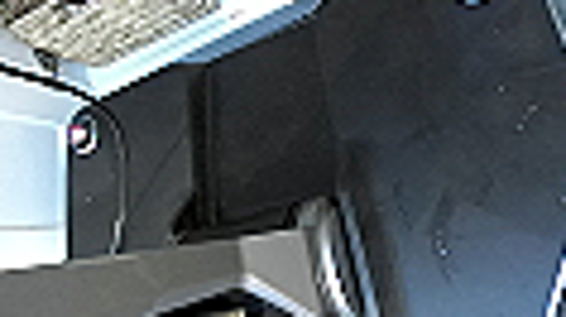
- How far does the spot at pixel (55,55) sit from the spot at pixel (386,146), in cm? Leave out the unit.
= 69.9
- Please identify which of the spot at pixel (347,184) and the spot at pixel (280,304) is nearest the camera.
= spot at pixel (280,304)
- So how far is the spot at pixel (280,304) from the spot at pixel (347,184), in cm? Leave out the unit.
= 14.2
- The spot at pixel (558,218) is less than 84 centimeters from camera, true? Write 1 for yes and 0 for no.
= 1
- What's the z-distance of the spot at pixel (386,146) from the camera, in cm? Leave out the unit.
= 42.4
